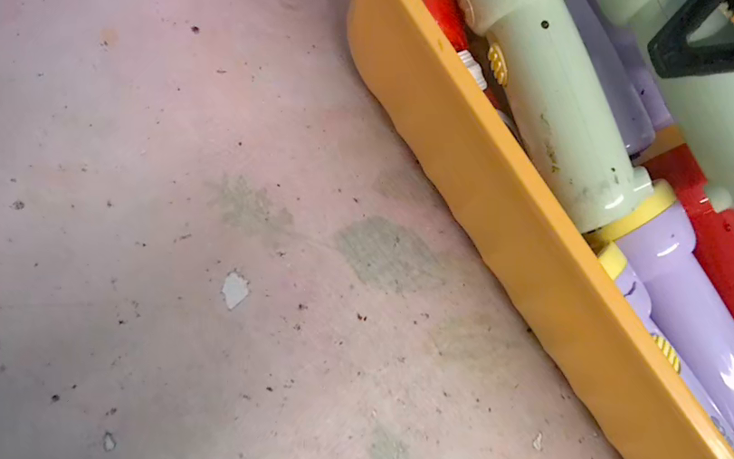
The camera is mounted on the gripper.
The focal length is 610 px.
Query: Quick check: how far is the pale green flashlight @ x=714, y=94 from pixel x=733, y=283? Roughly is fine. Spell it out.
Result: Nine centimetres.
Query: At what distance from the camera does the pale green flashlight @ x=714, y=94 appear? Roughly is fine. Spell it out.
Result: Twenty-four centimetres.
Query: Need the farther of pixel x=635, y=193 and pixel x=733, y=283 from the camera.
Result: Pixel x=733, y=283.
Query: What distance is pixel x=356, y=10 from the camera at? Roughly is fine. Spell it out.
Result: Twenty-five centimetres.
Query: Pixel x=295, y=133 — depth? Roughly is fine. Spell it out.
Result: Twenty-six centimetres.
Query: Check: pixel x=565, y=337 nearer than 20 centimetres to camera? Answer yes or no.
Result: No.
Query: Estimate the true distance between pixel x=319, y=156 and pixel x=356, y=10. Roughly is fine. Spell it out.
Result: Six centimetres.
